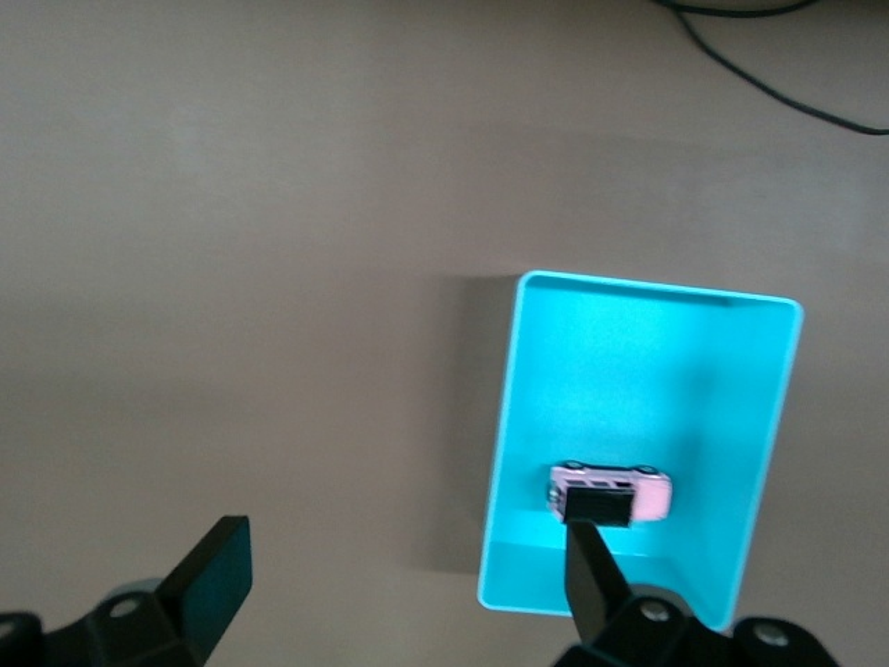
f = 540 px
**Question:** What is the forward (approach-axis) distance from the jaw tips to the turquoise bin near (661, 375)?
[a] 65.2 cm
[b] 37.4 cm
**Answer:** b

